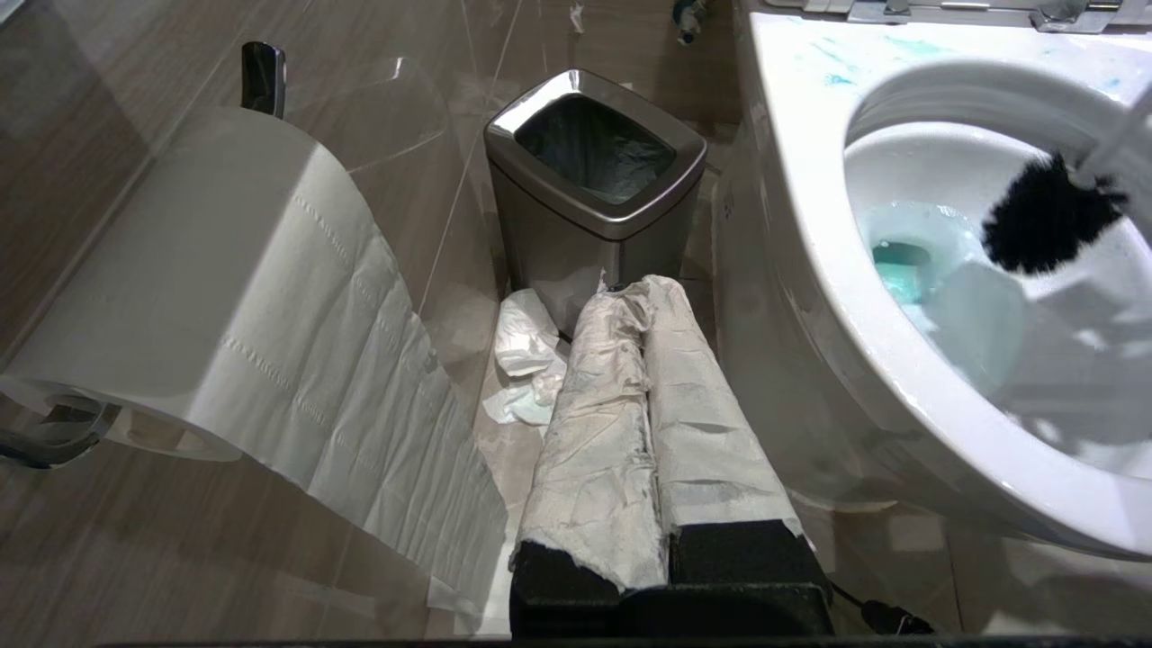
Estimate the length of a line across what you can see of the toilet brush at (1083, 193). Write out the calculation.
Real size: about 8.2 cm
Edge pixels: (1059, 154), (1105, 228)
Size in pixels = sqrt((1105 - 1059)^2 + (228 - 154)^2) = 87 px
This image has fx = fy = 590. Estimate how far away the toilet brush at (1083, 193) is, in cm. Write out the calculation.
Distance = focal length * real size / size in pixels = 590 * 8.2 / 87 = 55.6 cm
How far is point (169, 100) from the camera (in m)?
0.238
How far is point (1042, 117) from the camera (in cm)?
54.9
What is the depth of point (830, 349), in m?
0.411
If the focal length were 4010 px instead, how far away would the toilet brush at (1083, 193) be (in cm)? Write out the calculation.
Distance = focal length * real size / size in pixels = 4010 * 8.2 / 87 = 378.0 cm
